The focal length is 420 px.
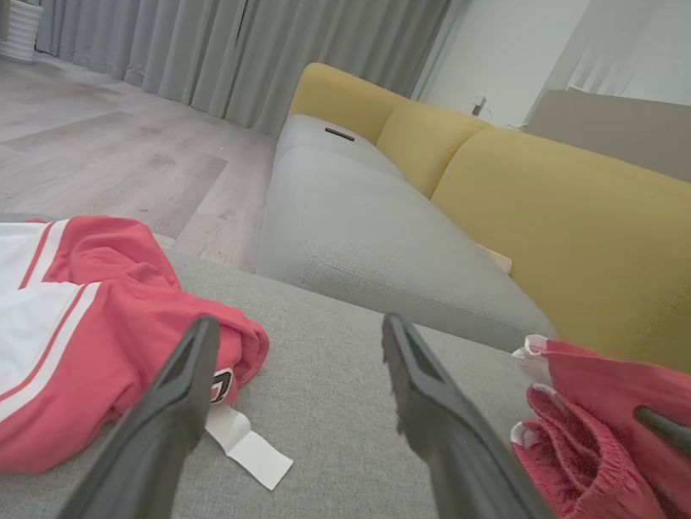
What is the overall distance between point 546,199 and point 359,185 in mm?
466

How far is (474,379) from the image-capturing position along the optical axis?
0.420m

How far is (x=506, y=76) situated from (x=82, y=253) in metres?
2.338

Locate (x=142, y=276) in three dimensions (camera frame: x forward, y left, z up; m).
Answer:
(0.275, 0.141, -0.012)

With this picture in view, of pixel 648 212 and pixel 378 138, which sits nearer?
pixel 648 212

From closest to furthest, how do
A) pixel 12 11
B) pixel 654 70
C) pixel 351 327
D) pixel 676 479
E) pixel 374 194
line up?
pixel 676 479 < pixel 351 327 < pixel 374 194 < pixel 654 70 < pixel 12 11

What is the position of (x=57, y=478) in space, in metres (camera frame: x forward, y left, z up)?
(0.176, 0.138, -0.105)

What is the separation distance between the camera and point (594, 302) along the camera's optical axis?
2.792 ft

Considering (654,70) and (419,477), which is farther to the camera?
(654,70)

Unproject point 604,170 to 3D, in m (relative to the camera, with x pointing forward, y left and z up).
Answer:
(1.020, -0.587, 0.200)

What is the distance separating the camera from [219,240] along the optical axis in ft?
4.459

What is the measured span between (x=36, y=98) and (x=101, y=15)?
62.72 inches

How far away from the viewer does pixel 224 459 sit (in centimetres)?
22.2

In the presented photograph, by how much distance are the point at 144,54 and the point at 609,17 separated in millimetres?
3133

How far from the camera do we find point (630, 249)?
830mm

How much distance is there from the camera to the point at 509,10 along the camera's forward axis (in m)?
2.430

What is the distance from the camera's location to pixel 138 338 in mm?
219

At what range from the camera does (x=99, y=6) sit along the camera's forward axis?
3.117 meters

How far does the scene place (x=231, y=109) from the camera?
11.660 feet

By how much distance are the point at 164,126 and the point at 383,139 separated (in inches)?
53.67

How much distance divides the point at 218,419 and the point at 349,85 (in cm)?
283.8

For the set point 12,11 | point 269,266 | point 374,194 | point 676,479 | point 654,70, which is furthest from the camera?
point 12,11

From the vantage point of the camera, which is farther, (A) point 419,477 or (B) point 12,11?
(B) point 12,11
